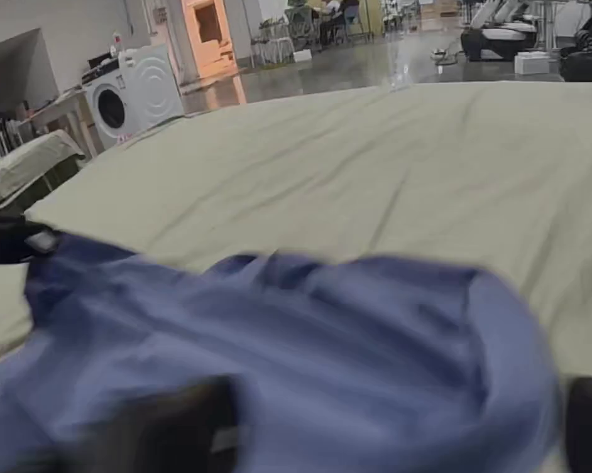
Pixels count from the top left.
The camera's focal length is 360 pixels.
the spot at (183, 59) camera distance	306 inches.
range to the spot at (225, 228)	18 inches.
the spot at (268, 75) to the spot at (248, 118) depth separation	174 inches.
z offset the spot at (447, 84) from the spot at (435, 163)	15 inches.
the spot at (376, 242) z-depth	14 inches.
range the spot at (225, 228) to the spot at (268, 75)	219 inches.
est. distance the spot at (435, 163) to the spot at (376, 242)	8 inches.
